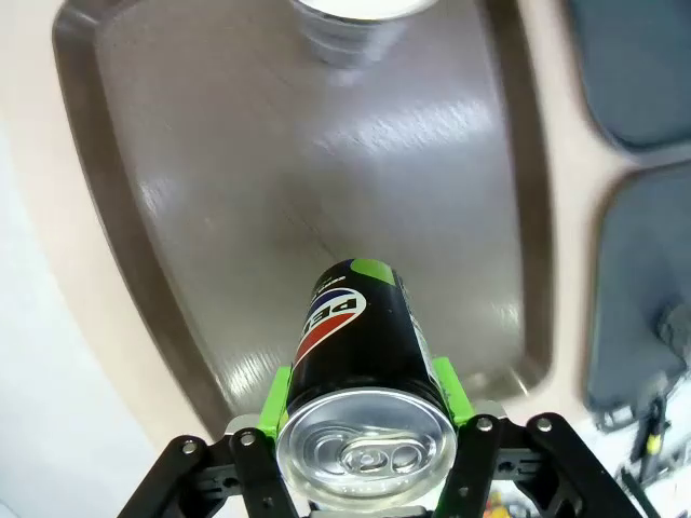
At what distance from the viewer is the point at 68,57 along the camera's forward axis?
185 millimetres

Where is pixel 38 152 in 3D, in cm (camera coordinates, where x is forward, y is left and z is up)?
(22.1, 23.0, 8.4)

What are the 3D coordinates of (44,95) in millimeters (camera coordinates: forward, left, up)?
(205, 219, 123)

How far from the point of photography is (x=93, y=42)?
0.195m

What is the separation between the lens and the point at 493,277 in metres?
0.273

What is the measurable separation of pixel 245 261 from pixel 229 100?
0.352ft

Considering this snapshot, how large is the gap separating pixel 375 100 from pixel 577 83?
14.7 centimetres

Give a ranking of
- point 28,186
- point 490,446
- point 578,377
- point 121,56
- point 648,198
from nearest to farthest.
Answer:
point 490,446, point 121,56, point 28,186, point 648,198, point 578,377

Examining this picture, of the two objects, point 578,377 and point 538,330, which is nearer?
point 538,330

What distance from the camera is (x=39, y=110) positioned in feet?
0.684

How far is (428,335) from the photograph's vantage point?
0.949 feet

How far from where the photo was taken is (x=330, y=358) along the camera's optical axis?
11.8cm

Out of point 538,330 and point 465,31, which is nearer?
point 465,31

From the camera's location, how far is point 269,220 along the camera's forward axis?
251 millimetres

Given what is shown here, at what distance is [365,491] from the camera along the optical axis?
10.7 centimetres

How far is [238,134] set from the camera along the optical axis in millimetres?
228

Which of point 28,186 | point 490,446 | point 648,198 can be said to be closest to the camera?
point 490,446

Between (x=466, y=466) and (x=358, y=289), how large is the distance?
86 mm

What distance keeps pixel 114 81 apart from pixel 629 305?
0.451 metres

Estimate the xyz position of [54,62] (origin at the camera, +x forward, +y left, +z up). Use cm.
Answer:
(18.0, 19.1, 13.3)

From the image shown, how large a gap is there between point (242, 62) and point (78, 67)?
11.7cm

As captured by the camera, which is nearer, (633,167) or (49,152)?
(49,152)

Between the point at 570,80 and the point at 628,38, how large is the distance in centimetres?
7.5
